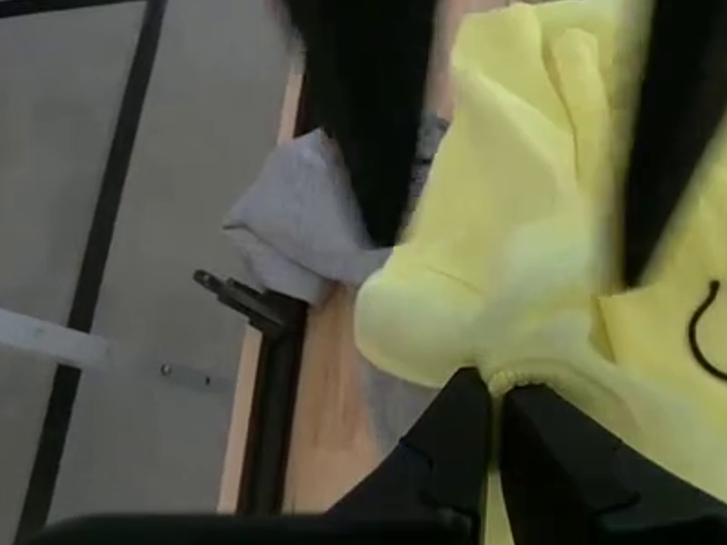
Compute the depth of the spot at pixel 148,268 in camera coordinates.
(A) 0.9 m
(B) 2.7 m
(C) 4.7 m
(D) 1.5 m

(D)

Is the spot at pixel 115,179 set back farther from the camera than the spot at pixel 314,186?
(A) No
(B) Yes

(B)

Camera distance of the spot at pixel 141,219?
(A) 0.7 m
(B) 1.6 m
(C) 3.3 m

(B)

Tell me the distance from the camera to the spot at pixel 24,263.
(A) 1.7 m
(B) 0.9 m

(A)

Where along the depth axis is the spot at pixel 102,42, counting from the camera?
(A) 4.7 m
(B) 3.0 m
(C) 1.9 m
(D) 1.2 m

(C)

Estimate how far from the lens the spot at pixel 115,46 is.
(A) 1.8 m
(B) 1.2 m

(A)

